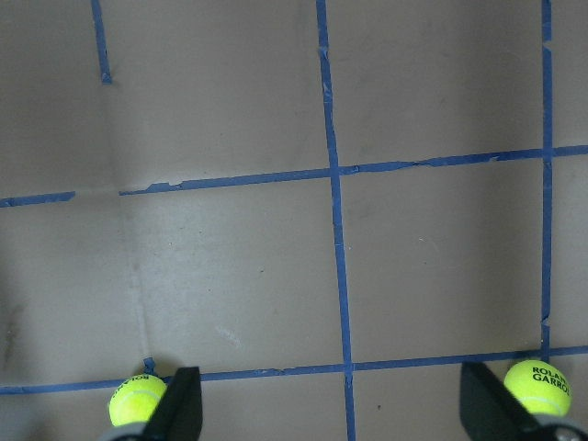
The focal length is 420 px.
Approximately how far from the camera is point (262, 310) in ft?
1.674

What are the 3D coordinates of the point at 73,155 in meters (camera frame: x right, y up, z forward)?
(-0.258, 0.071, 0.485)

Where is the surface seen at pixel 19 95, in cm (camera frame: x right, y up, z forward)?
(-31.5, 13.8, 47.6)

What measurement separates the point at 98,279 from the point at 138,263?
0.176 feet

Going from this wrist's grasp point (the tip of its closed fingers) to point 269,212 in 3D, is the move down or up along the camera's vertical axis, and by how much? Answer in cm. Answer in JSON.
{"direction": "up", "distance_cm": 6.6}

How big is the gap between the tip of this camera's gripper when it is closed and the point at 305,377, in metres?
0.388

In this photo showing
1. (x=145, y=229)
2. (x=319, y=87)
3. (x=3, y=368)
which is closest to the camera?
(x=319, y=87)

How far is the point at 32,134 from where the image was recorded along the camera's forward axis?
0.483m

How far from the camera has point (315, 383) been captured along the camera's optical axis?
20.63 inches

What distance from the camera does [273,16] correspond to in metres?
0.454

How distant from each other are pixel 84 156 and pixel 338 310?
0.344m

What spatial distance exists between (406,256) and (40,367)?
47.3 centimetres

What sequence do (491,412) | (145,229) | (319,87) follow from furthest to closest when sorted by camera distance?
(145,229) → (319,87) → (491,412)

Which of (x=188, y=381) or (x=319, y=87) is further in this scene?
(x=319, y=87)

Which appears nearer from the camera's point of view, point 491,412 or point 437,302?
point 491,412

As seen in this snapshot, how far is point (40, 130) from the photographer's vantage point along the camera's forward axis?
0.481 m

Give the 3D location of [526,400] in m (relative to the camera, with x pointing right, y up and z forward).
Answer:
(0.246, -0.197, 0.457)

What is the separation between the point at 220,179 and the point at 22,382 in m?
0.367

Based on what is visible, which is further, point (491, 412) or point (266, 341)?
point (266, 341)

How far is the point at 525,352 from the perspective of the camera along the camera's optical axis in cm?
51.0

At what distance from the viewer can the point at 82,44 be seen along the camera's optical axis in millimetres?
465

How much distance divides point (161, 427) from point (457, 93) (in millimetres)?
451

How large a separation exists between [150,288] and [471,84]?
1.428 feet

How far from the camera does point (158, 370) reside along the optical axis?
0.527 meters

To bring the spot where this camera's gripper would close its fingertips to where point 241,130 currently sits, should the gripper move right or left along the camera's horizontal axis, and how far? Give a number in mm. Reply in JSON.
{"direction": "left", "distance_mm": 76}

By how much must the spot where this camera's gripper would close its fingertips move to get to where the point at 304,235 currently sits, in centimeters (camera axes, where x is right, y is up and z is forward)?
(-0.5, 3.9, 33.4)

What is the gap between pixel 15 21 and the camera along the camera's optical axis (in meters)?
0.462
